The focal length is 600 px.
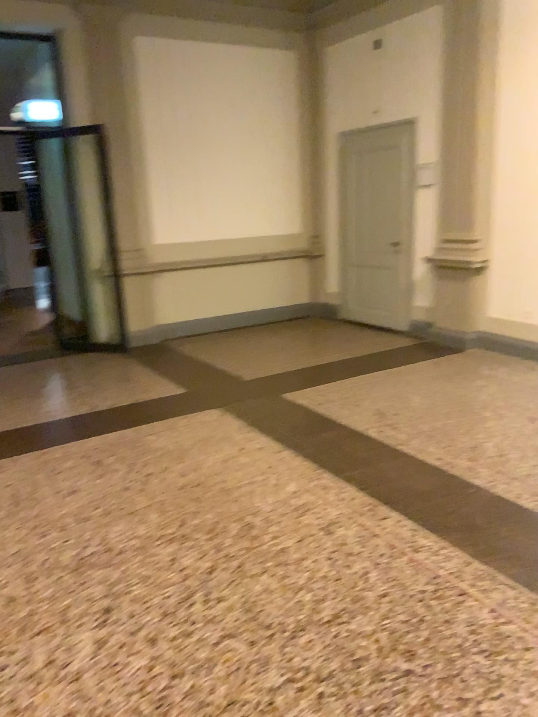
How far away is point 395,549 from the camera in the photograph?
257cm

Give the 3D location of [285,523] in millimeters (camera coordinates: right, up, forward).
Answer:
(85, -815, 2807)

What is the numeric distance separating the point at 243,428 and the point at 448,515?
5.16 feet

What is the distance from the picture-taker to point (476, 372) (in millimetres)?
4961

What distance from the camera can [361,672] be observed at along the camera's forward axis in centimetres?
192

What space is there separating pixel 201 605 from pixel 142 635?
248 millimetres

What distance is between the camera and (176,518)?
9.51 feet

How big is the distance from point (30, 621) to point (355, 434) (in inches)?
87.6

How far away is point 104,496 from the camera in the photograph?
10.4 ft

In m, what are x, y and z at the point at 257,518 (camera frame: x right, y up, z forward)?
(-0.05, -0.80, 2.87)

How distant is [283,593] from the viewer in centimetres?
231

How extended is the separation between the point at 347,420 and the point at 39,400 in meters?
2.42

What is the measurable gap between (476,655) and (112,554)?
1.52 metres

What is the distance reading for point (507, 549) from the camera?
253 cm

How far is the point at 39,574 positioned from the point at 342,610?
4.15 ft

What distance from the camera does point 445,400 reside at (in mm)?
4387

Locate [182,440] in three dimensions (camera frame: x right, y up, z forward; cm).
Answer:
(-55, -58, 385)

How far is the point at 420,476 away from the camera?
127 inches
